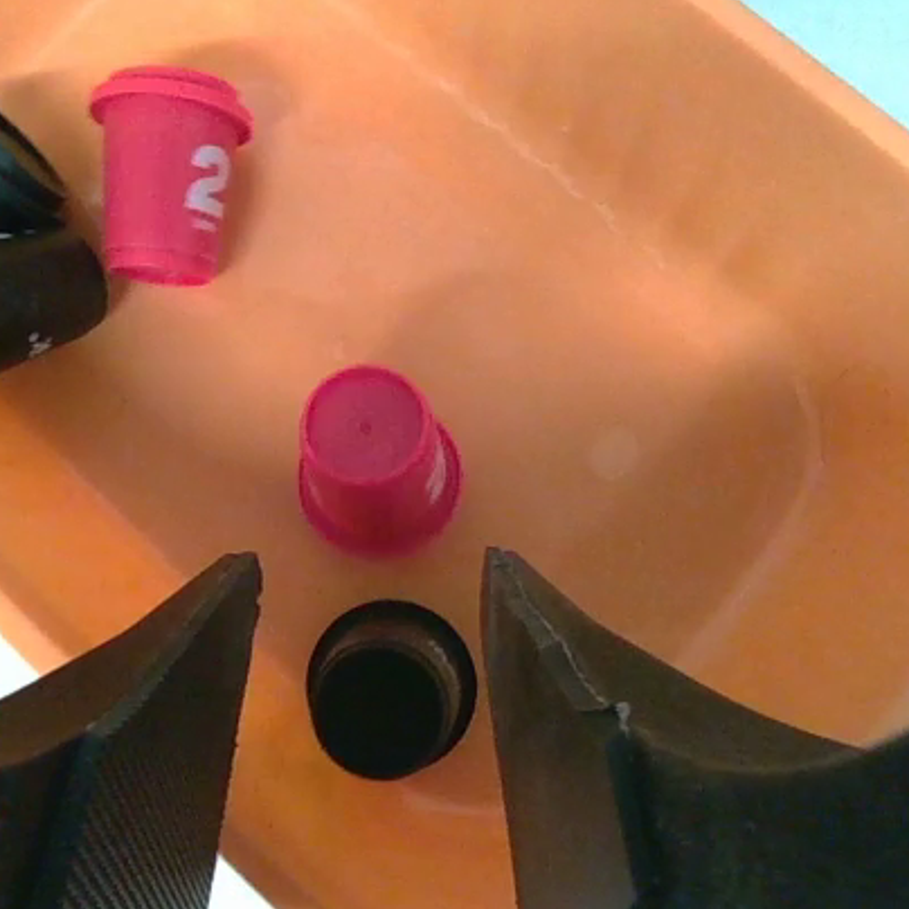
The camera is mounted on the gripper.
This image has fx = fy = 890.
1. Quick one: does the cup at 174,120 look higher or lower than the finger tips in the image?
Higher
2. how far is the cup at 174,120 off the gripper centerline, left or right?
Left 37 mm
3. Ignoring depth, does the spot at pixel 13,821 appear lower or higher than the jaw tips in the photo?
Lower
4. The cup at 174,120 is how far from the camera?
190 mm
